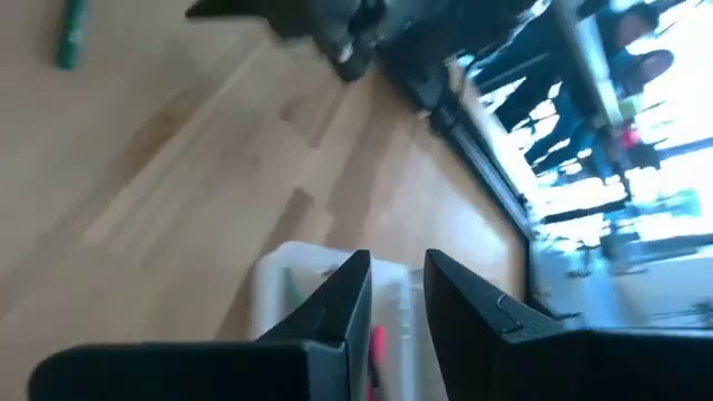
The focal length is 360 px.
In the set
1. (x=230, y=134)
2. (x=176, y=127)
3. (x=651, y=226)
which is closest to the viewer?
(x=176, y=127)

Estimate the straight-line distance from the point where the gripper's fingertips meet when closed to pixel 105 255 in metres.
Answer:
0.157

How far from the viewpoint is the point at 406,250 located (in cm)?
36.5

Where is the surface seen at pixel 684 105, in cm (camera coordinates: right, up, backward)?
(257.1, 76.7, -285.8)

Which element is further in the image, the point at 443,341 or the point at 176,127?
the point at 176,127

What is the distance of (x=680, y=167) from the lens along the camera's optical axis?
313.9 cm

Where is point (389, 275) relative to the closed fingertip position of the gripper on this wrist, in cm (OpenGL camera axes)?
(1.3, -4.5, -20.2)

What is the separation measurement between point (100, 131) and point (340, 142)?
7.28 inches

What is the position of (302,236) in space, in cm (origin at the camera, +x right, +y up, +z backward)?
(-4.5, -2.7, -27.5)

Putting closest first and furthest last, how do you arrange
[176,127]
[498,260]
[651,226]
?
[176,127] → [498,260] → [651,226]

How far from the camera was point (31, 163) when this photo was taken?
0.550ft

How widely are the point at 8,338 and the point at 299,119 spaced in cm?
21.8

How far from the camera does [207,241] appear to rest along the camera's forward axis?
0.723ft

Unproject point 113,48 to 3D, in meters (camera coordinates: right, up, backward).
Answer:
(-0.144, 0.088, -0.206)

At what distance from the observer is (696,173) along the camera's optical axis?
10.163 ft

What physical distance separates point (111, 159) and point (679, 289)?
4.665 m

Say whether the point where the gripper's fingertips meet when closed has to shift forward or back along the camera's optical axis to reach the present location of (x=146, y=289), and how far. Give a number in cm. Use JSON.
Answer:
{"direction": "forward", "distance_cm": 8.1}

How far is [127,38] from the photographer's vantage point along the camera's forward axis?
0.701 ft

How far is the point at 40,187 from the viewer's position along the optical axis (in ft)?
0.551

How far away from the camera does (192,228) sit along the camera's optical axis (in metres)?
0.215

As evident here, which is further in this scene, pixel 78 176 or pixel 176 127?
pixel 176 127

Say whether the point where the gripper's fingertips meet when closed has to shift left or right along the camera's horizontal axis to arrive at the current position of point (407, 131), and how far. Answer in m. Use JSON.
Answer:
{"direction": "right", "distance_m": 0.041}

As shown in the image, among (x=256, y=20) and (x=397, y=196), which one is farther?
(x=397, y=196)

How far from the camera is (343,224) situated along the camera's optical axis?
0.310 metres

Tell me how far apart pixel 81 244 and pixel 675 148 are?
4.064 meters

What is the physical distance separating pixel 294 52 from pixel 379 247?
0.190 m

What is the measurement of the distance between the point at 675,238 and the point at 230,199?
4.315 m
